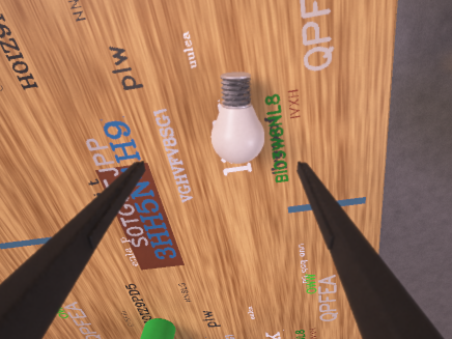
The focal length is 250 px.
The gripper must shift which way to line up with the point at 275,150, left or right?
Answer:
Pretty sure it's right.
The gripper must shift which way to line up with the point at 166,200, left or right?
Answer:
Pretty sure it's left.
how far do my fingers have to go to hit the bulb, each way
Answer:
Approximately 0.2 inches right, 0.3 inches up and 1.4 inches forward.
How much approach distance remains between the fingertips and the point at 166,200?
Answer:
Still 2.4 inches.
